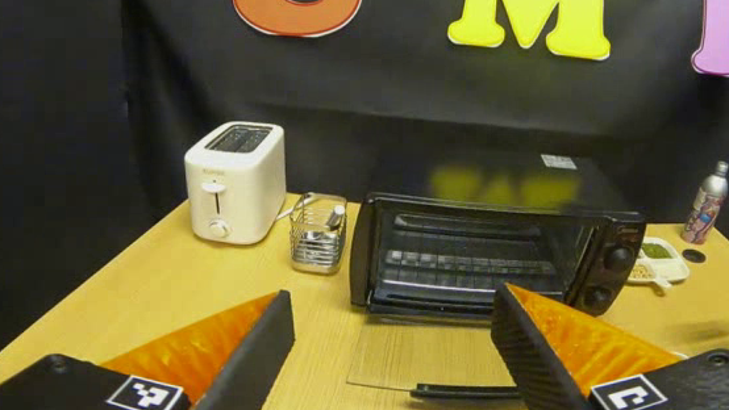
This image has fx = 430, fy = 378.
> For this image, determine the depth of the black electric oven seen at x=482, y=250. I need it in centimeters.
Somewhere near 58 centimeters.
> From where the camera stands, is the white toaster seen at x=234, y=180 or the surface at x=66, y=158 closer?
That would be the white toaster seen at x=234, y=180.
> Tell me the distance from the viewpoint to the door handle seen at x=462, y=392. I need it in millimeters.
374 millimeters or so.
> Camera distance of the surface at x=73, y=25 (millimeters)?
Its depth is about 562 millimeters.
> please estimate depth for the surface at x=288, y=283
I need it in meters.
Estimated at 0.56 meters.
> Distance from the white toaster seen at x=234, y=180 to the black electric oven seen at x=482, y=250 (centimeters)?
Roughly 36 centimeters.
